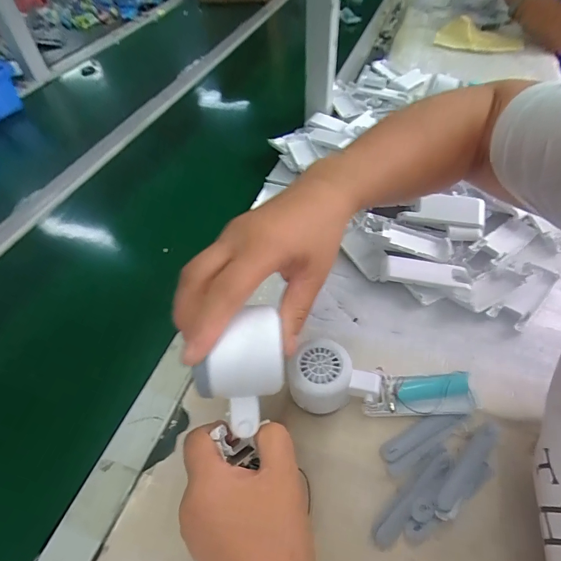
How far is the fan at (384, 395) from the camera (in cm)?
35.4
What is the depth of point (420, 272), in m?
0.431
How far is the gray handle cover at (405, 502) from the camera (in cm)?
31.2
